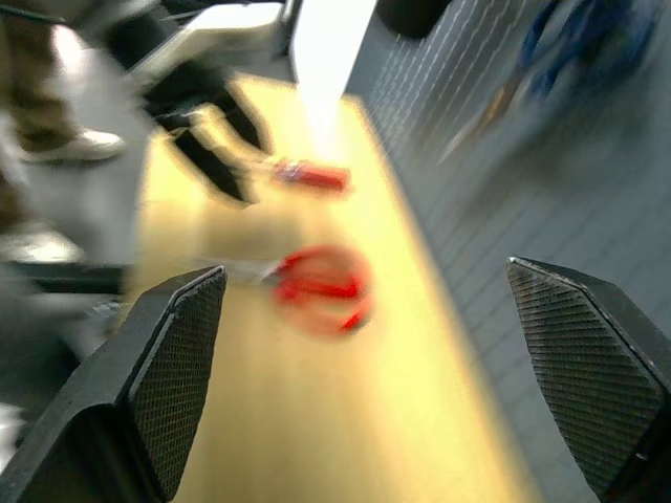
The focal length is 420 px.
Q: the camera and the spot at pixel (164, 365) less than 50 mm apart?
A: no
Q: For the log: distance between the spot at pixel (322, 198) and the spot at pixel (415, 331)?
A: 188 mm
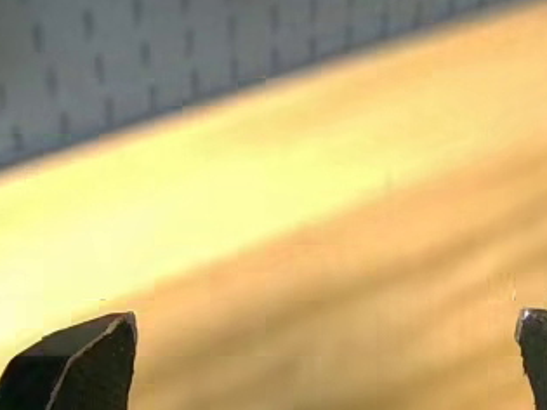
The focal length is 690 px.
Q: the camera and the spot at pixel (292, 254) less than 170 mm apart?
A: no
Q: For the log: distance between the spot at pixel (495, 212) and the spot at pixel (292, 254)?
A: 97 mm
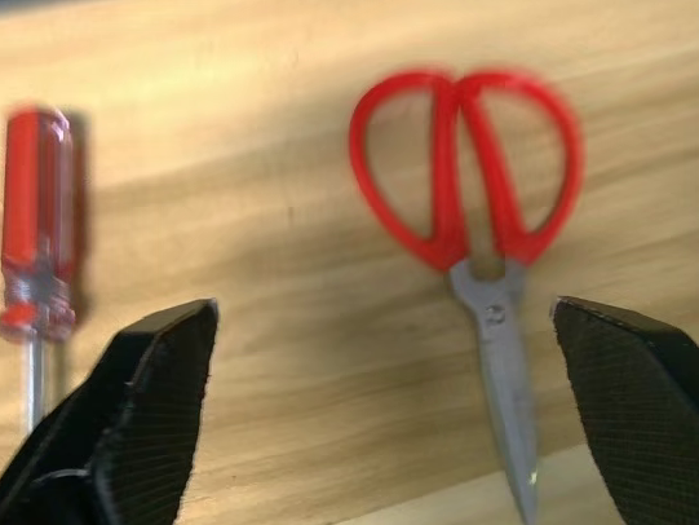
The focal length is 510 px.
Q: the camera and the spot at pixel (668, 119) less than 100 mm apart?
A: no
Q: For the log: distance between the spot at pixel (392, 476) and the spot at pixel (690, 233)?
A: 144 mm
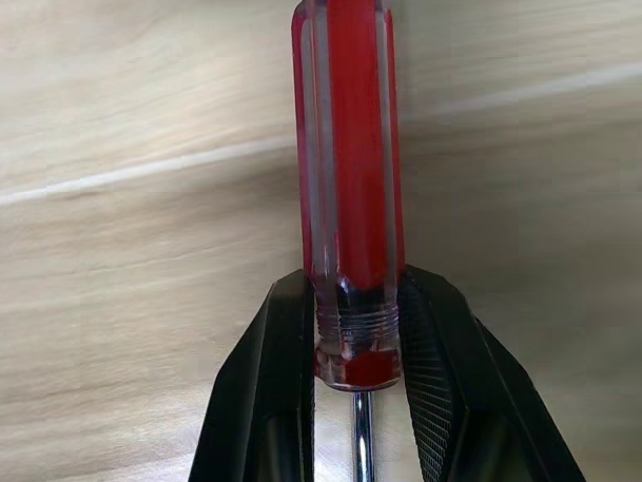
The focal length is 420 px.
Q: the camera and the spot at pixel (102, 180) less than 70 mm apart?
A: no
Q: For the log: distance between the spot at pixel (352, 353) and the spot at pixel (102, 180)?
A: 86 mm
